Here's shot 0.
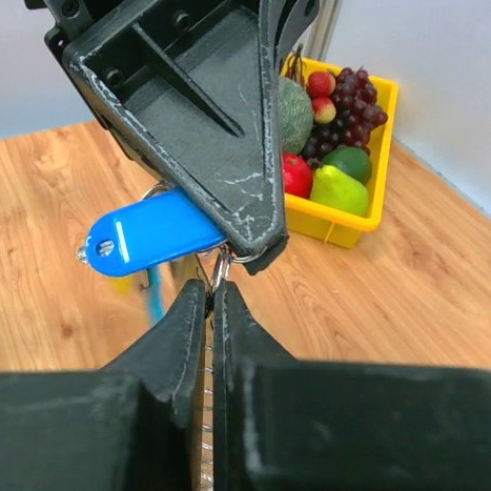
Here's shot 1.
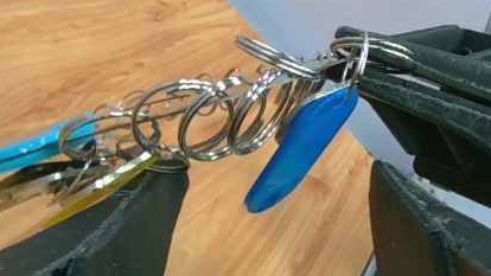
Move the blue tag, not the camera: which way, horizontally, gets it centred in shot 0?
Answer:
Right.
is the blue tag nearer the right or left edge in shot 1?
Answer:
Right.
